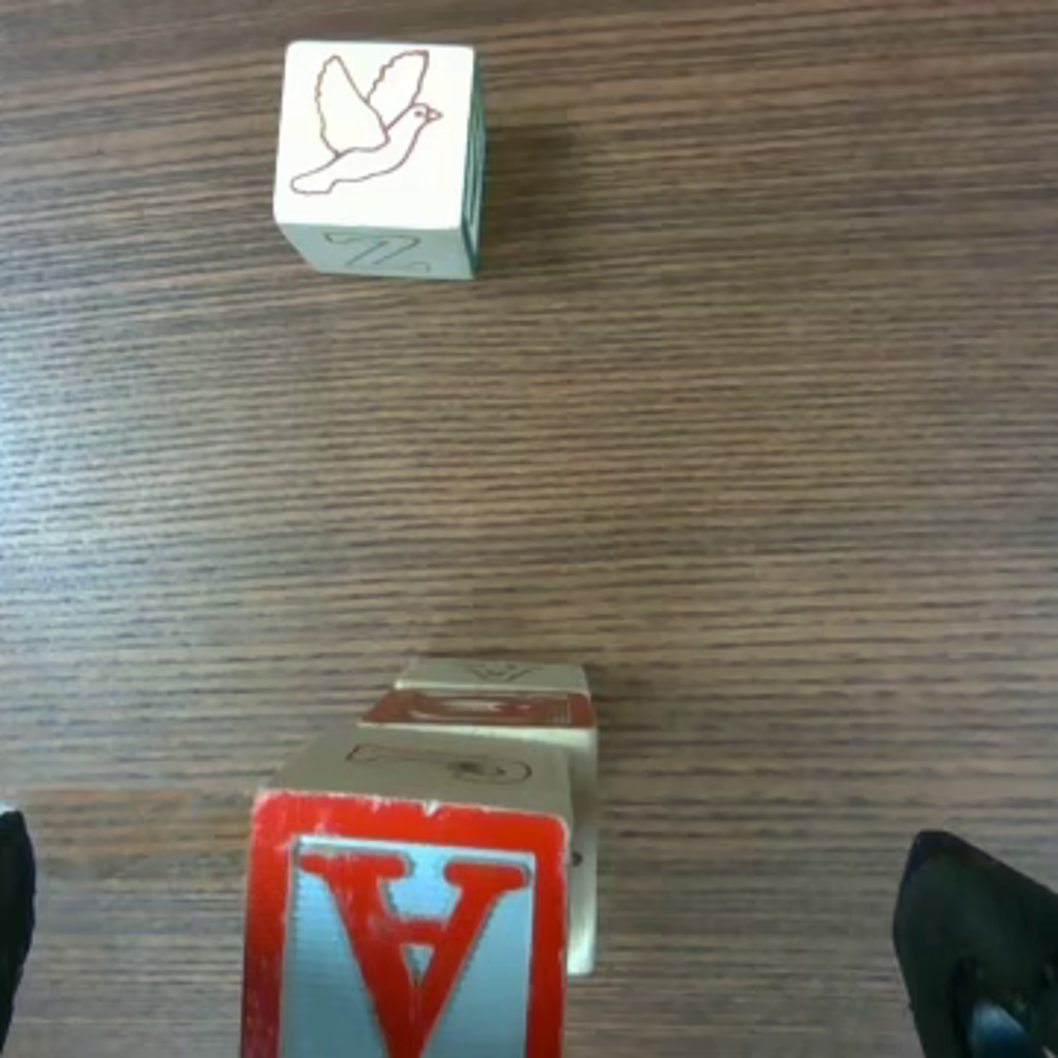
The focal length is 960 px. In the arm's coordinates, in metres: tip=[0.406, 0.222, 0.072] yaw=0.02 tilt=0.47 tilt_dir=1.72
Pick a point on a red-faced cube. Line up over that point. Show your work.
Red-faced cube: pixel (409, 821)
Where the gripper would land: (462, 876)
Offset right in the image ≈ -0.004 m
Offset up in the image ≈ 0.007 m
Image right, in the arm's axes = (cos(yaw), sin(yaw)) = (cos(0.02), sin(0.02)) = (1.000, 0.020)
Image up, in the arm's axes = (-sin(yaw), cos(yaw)) = (-0.020, 1.000)
Move = offset right × image right + offset up × image up = -0.004 × (1.000, 0.020) + 0.007 × (-0.020, 1.000) = (-0.004, 0.007) m
Goal = tip + move = (0.406, 0.222) + (-0.004, 0.007) = (0.402, 0.229) m
Distance to move = √((-0.004)² + 0.007²) = 0.008 m
Lined up to begin with (within 0.02 m)? 0.008 < 0.02, so yes
